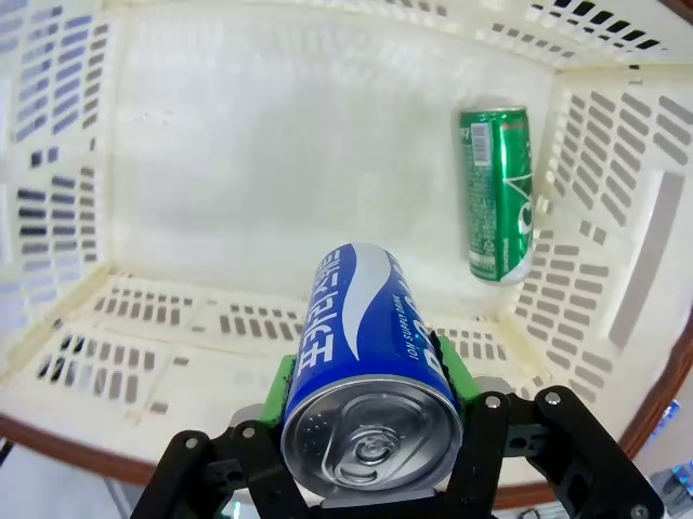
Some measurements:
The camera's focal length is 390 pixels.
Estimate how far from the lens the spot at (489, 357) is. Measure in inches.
Approx. 11.6 in.
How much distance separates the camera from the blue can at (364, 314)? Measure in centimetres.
Approx. 13.3 cm.
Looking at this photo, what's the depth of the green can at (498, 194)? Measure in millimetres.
Approx. 262 mm.
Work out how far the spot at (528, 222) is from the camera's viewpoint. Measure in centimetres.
Approx. 27.3 cm.
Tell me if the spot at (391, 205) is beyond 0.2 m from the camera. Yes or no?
Yes.
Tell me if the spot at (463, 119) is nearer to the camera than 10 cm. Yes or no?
No.
